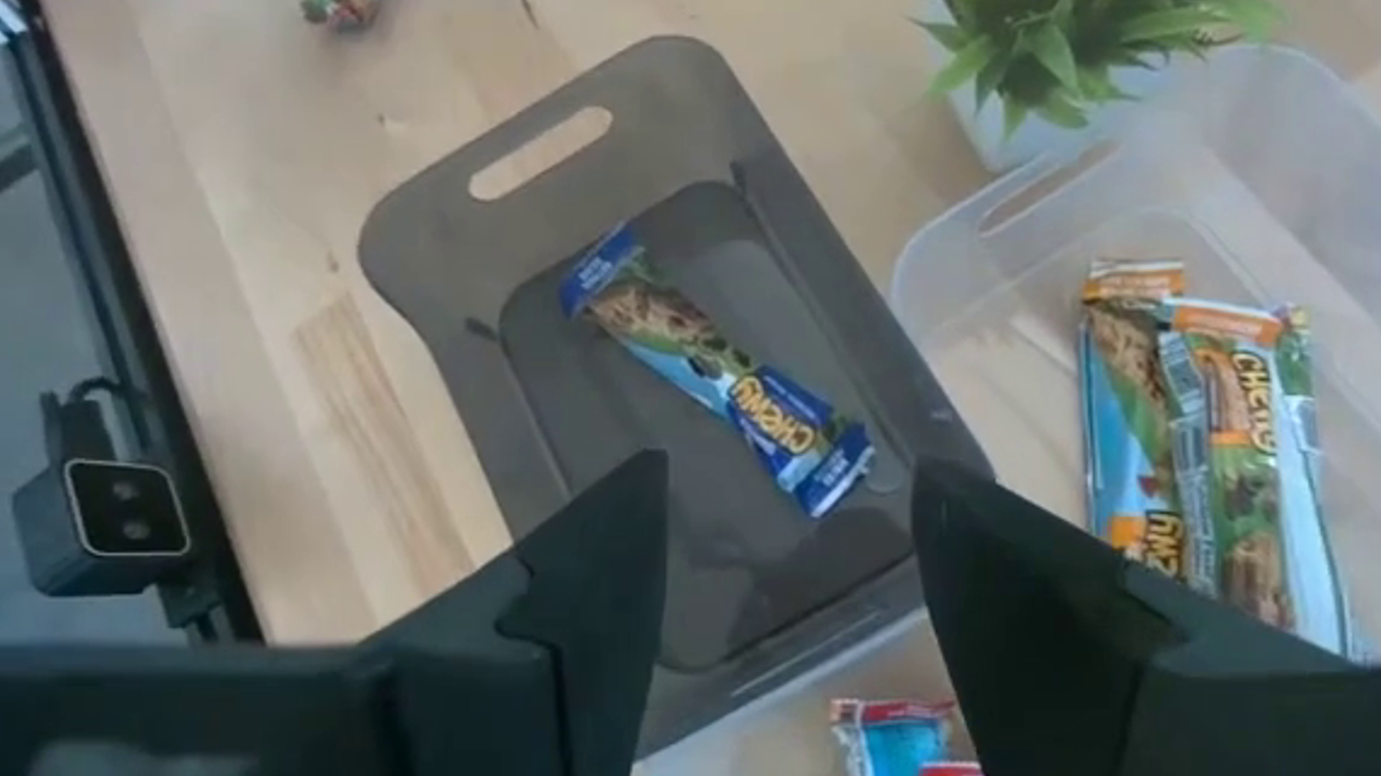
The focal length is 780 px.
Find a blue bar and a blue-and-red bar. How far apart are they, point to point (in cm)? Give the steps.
Blue bar: at (723, 372), depth ≈ 27.7 cm
Blue-and-red bar: at (902, 748), depth ≈ 23.9 cm
Difference in the image plane ≈ 12.8 cm
Depth difference = 27.7 − 23.9 = 3.8 cm
Distance = √(difference in the image plane² + depth difference²) = √(12.8² + 3.8²) = 13.4 cm
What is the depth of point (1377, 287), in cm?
26.8
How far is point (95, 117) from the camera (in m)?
0.416
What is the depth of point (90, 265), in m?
0.383
